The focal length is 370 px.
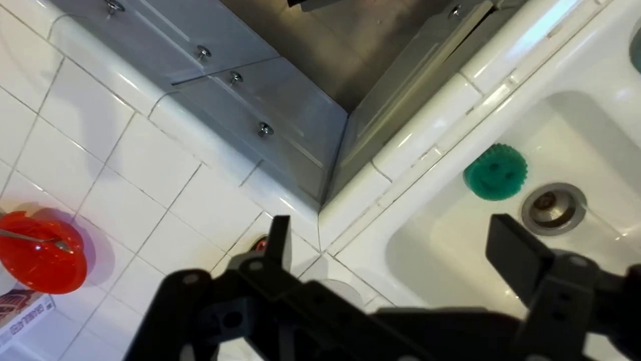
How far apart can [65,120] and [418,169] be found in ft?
1.629

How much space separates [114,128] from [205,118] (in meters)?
0.125

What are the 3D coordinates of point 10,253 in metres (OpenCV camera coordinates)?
(-0.490, 0.111, 0.577)

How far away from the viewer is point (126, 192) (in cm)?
55.6

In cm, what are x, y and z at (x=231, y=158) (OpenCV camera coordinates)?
(-13.0, -3.5, 51.6)

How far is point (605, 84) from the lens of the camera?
44.5 cm

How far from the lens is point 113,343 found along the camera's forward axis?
2.283 feet

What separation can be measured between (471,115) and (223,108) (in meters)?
0.376

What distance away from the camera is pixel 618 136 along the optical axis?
521 mm

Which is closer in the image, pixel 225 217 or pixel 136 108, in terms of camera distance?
pixel 136 108

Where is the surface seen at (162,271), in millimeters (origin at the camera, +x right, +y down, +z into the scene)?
(-268, 147, 610)

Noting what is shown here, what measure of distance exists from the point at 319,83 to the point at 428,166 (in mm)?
903

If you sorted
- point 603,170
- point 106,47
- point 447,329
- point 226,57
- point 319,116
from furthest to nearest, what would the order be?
point 319,116, point 226,57, point 603,170, point 106,47, point 447,329

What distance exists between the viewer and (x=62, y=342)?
28.01 inches

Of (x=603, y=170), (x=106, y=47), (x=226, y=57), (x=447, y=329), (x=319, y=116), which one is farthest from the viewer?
(x=319, y=116)

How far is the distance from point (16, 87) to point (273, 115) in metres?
0.400

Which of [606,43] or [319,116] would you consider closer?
[606,43]

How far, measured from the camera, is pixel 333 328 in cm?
8.2

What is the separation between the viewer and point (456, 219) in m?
0.727

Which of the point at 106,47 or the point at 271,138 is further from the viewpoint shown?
the point at 271,138

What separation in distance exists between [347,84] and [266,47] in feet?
1.002

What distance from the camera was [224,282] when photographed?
0.375 ft

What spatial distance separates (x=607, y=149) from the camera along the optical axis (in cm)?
59.6
